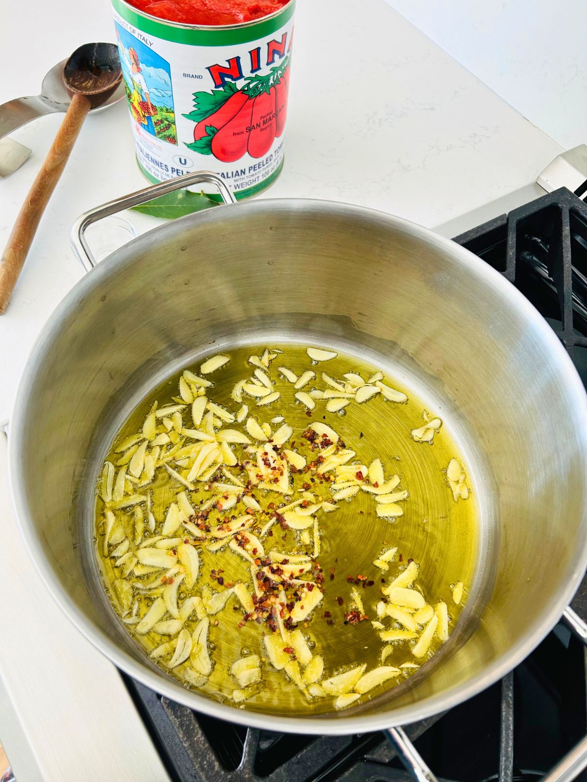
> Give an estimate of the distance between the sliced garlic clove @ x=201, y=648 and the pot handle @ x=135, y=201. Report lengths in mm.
288 mm
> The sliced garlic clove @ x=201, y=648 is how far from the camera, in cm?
48.9 cm
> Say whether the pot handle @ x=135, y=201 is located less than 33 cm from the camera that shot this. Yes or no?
no
